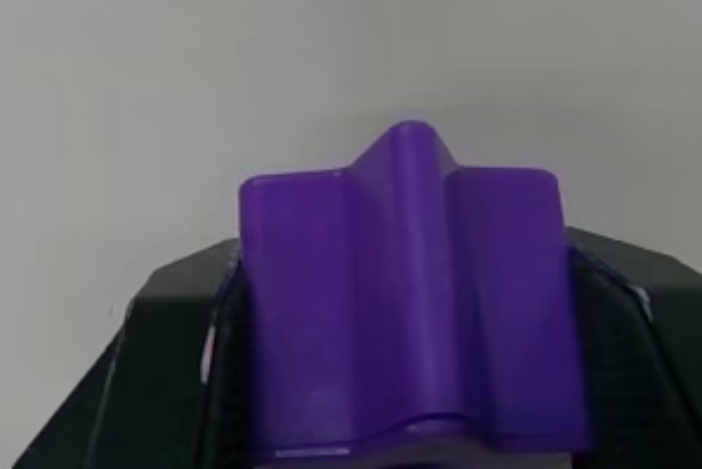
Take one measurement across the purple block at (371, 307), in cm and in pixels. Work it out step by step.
Actual size ≈ 2.9 cm
Edge pixels: (250, 314), (570, 297)
Size in the image = √((570 - 250)² + (314 - 297)²) = 320 px
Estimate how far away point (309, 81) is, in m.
0.120
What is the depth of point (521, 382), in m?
0.079
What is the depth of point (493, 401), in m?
0.078
